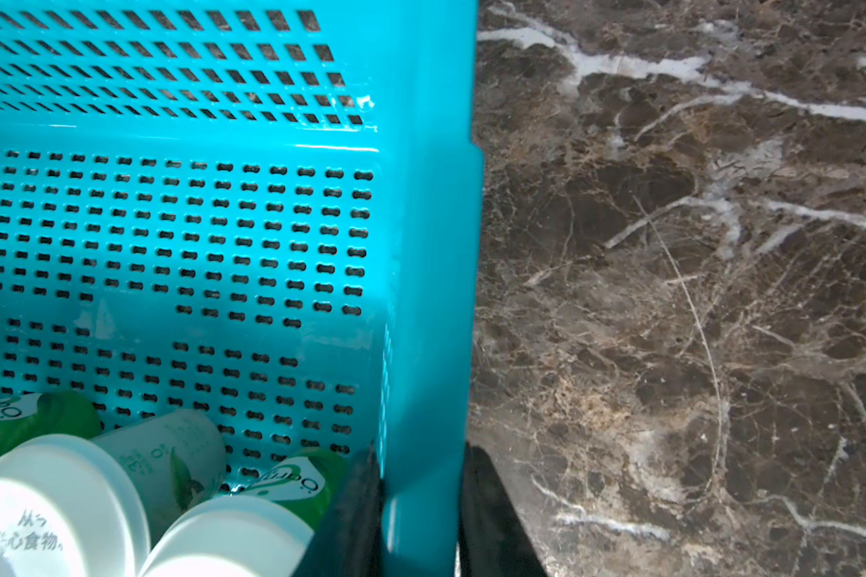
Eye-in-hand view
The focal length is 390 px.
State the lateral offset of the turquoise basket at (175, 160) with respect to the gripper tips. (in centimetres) 12.4 cm to the left
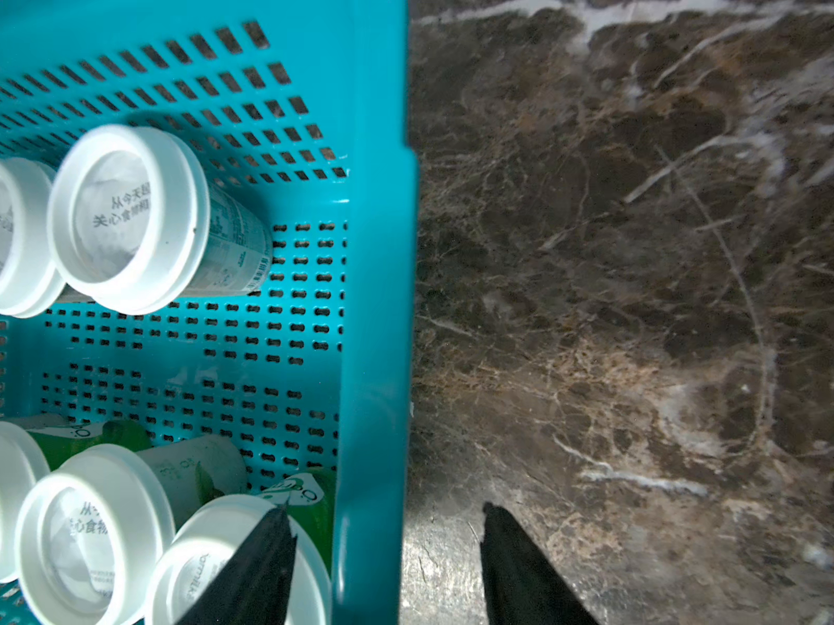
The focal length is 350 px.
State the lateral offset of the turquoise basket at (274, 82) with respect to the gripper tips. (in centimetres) 3.9 cm to the left
